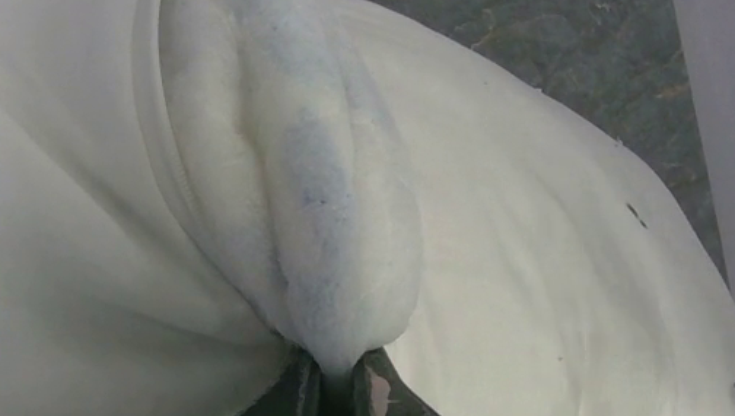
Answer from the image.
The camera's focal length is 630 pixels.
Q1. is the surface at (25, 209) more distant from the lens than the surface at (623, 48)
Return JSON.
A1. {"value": false}

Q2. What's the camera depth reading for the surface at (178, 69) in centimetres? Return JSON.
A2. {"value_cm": 16.0}

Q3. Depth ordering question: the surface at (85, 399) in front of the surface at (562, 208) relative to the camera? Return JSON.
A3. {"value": true}

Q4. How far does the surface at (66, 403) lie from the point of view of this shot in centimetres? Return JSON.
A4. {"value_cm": 15.9}

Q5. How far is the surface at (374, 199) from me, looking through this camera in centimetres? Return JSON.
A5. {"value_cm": 14.4}

